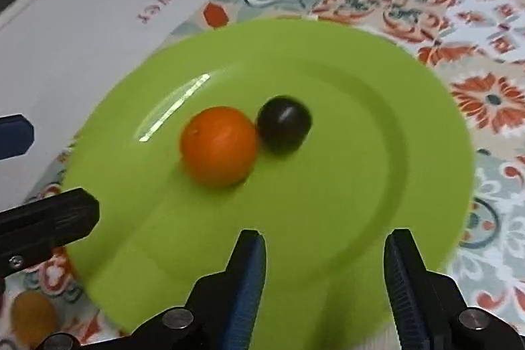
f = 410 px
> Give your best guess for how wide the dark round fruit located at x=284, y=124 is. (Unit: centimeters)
Best guess: 2.7 centimeters.
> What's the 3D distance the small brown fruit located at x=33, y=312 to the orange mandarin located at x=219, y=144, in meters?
Looks like 0.127 meters.
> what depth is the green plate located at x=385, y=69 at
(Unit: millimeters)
The green plate located at x=385, y=69 sits about 243 millimeters away.
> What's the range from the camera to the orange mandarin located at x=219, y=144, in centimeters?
Depth: 19.3 centimeters.
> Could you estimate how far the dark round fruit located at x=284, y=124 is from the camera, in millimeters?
Somewhere near 204 millimeters.
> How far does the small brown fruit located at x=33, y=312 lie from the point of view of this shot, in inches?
Close to 5.7 inches.
